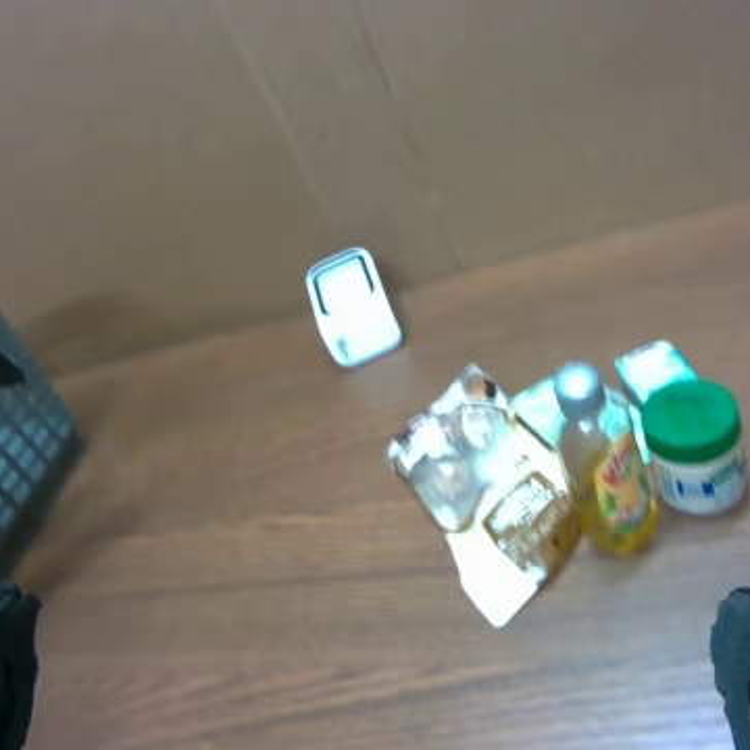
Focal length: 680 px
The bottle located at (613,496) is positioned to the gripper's right.
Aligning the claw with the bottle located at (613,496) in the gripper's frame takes 15.2 cm right and 20.4 cm down.
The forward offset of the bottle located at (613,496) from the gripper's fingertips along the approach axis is 32.3 cm.
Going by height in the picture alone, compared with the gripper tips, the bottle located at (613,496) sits higher.
